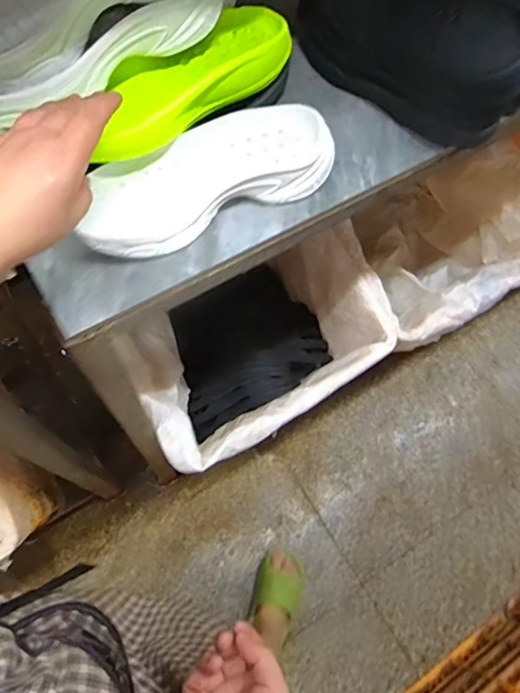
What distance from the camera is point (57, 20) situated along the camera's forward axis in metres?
0.430

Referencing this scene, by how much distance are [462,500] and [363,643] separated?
43.3 cm

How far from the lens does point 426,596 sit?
4.105 feet

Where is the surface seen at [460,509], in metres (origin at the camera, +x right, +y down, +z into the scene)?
(0.514, 0.417, 1.325)

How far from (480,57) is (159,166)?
12.30 inches

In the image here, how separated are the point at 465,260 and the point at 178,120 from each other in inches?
39.97

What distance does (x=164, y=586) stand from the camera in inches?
47.86

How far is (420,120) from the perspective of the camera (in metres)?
0.549

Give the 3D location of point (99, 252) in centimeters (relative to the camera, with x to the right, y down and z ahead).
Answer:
(-14.1, -8.3, 45.3)

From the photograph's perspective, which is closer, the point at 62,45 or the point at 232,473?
the point at 62,45

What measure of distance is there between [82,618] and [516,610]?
44.07 inches

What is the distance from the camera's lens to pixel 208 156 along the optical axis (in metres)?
0.502

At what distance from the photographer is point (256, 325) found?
3.759 ft

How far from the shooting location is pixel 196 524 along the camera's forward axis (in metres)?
1.283

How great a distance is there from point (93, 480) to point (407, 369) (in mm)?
896

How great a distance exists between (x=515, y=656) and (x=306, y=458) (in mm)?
601

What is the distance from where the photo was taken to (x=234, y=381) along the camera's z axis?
1109mm

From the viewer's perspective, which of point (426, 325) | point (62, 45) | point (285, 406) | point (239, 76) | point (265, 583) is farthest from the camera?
point (265, 583)

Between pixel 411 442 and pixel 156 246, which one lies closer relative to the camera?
pixel 156 246

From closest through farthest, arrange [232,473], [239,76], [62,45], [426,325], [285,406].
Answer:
[62,45], [239,76], [285,406], [426,325], [232,473]

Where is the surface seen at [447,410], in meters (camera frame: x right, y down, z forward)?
(0.523, 0.179, 1.446)

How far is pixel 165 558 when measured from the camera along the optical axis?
4.069 ft

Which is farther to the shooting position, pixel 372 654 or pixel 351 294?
pixel 372 654
